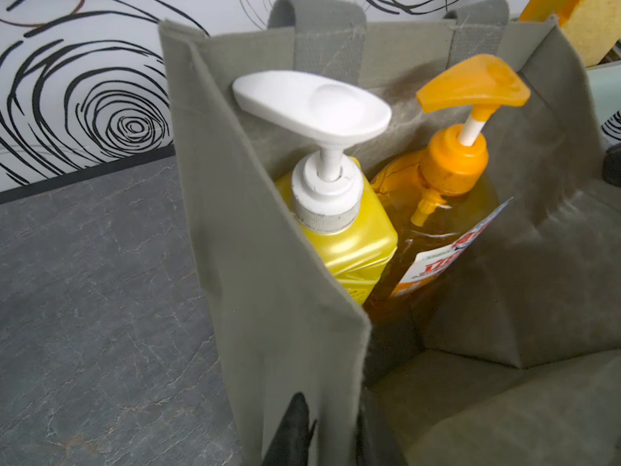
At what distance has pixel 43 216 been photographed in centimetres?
40.2

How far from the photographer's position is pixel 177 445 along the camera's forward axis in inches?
12.08

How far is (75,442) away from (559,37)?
0.493 metres

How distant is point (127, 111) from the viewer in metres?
0.425

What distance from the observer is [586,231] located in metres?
0.178

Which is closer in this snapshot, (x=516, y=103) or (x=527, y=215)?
(x=516, y=103)

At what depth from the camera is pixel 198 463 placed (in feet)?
0.988

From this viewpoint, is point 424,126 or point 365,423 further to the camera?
point 424,126

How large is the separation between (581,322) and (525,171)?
9.7 centimetres

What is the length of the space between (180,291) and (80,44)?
27.5 centimetres

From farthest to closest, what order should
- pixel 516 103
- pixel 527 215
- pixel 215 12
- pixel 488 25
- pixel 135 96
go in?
pixel 135 96
pixel 215 12
pixel 527 215
pixel 488 25
pixel 516 103

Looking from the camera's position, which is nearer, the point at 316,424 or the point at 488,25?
the point at 316,424

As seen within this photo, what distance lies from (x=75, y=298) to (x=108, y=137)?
20.8cm

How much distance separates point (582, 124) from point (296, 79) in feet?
0.569

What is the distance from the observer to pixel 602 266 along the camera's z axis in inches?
6.76

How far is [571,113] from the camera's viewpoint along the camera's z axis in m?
0.172

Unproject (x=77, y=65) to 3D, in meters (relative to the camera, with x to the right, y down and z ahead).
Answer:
(-0.263, -0.178, 0.365)

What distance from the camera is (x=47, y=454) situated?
303 millimetres

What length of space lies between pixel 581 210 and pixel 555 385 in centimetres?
9.9

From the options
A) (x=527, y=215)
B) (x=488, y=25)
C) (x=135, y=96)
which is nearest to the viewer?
(x=488, y=25)

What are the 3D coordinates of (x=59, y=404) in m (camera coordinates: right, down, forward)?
(-0.244, 0.157, 0.319)

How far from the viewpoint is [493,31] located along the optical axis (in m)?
0.165

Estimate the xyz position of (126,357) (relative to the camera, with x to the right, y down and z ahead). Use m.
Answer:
(-0.192, 0.122, 0.338)
